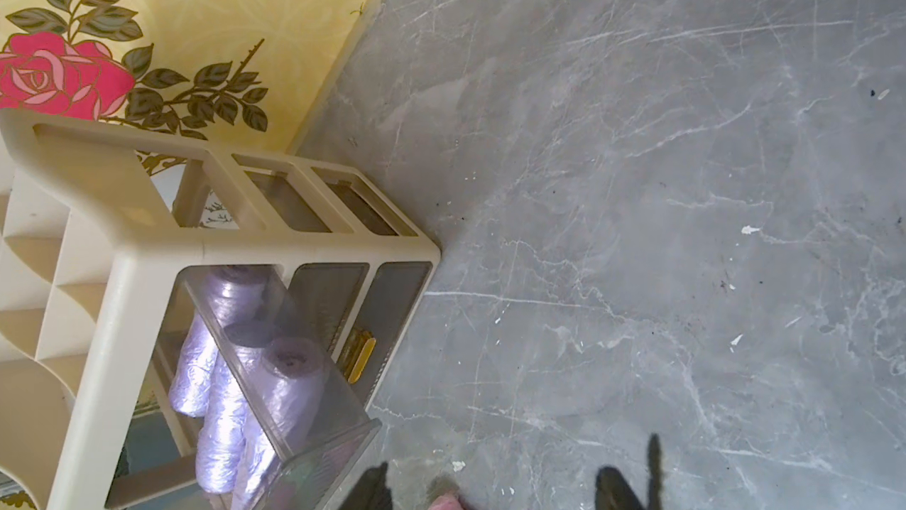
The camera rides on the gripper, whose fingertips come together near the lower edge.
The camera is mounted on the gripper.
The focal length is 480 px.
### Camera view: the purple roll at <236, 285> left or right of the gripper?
left

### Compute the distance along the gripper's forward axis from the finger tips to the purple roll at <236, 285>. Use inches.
7.6 inches

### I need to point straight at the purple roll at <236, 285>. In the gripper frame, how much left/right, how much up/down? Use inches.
6.2 inches left; 3.2 inches down

